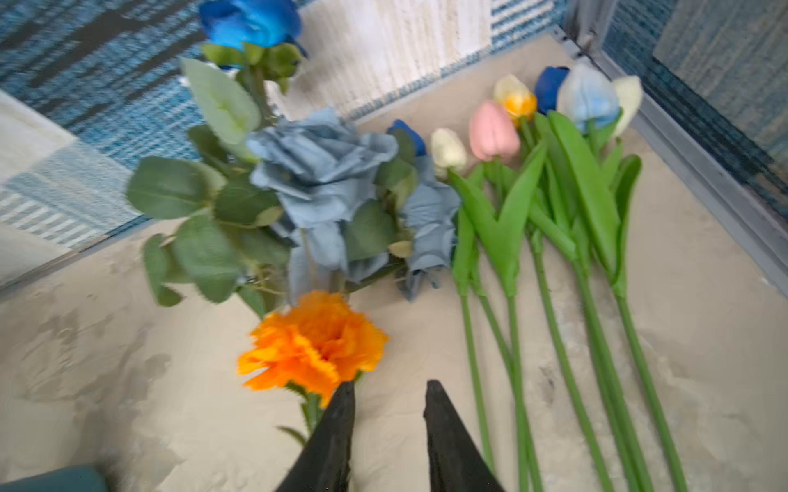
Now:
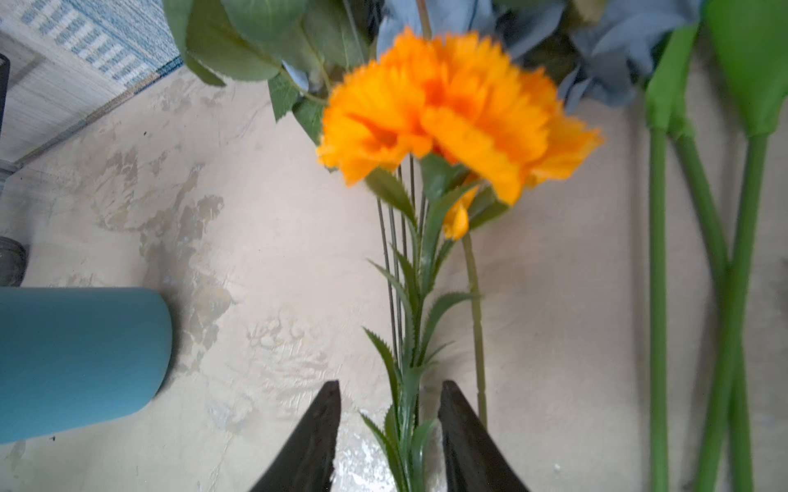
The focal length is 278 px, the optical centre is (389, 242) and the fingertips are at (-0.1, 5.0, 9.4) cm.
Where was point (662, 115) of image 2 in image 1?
[463, 288]
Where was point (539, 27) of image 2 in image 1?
[378, 261]
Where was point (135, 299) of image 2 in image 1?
[64, 481]
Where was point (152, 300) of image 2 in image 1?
[85, 479]
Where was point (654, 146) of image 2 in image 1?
[468, 302]
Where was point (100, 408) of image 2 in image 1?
out of view
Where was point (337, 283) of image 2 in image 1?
[277, 426]
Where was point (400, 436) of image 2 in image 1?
out of view
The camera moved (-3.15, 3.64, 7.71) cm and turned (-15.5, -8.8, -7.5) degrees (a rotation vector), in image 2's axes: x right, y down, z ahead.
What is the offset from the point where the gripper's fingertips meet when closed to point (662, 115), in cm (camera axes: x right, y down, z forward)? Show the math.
Match in image 1: (463, 288)
Lens distortion: small
With the camera's turn undone = (463, 288) rotated by (15.5, 8.8, 7.5) degrees = (508, 225)
Disparity in x = 508 - 662 = -154 px
Pixels from centre = 508 - 389 = 119 px
Depth = (focal length * move right - pixels from centre * move ahead) / disparity = (278 * (-3.15) - 119 * 7.71) / (-154) = (-875.7 - 917.49) / (-154) = -1793.19 / (-154) = 11.6 cm
Right of the camera: about 11.4 cm
Down from the camera: about -5.0 cm
From the fingertips = (right, down, depth) - fingertips = (11.4, -5.0, 11.6) - (-0.1, 5.0, 9.4) = (11.5, -10.0, 2.2) cm
Would closing now pinch that exact spot? no
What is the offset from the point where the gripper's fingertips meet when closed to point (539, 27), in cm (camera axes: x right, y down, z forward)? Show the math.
Match in image 1: (378, 261)
Lens distortion: small, but non-square pixels can throw off triangulation
Depth: about 10.0 cm
Right of the camera: about 5.4 cm
Down from the camera: about -7.3 cm
From the fingertips = (right, down, depth) - fingertips = (5.4, -7.3, 10.0) - (-0.1, 5.0, 9.4) = (5.5, -12.3, 0.6) cm
Would closing now pinch that exact spot? no
